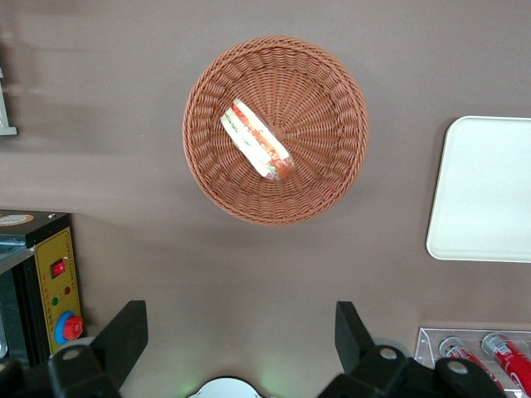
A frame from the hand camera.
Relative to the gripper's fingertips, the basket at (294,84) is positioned 5.7 cm right, 18.2 cm up and 39.5 cm forward.
